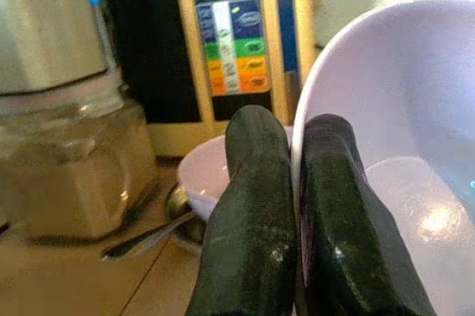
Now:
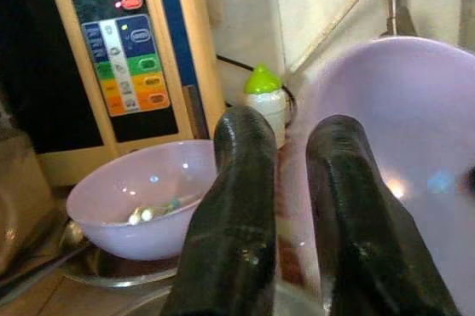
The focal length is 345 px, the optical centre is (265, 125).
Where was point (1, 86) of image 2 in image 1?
[120, 59]
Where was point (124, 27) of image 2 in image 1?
[236, 10]
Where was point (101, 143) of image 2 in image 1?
[200, 120]
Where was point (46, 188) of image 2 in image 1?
[152, 157]
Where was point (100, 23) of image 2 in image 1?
[213, 5]
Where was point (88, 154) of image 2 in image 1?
[187, 129]
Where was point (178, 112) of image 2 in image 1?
[277, 96]
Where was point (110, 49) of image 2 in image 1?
[219, 31]
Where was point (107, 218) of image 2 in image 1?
[208, 192]
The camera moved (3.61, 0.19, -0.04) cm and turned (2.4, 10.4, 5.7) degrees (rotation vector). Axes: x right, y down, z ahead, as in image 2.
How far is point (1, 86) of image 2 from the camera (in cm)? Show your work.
Same point in image 1: (120, 59)
Lens distortion: small
Corrected for the turn = (120, 59) rotated by (-2.4, -10.4, -5.7) degrees = (35, 87)
Parallax in x = 35 - 1 = 34 px
Pixels from centre = 35 - 265 = -230 px
Depth = (focal length * move right - pixels from centre * move ahead) / parallax = (345 * 3.61 - (-230) * (-0.04)) / 34 = (1245.45 - 9.2) / 34 = 1236.25 / 34 = 36.4 cm
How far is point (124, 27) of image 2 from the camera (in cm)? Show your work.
Same point in image 1: (236, 10)
Lens distortion: small
Corrected for the turn = (236, 10) rotated by (-2.4, -10.4, -5.7) degrees = (161, 29)
Parallax in x = 161 - 124 = 37 px
Pixels from centre = 161 - 265 = -104 px
Depth = (focal length * move right - pixels from centre * move ahead) / parallax = (345 * 3.61 - (-104) * (-0.04)) / 37 = (1245.45 - 4.16) / 37 = 1241.29 / 37 = 33.5 cm
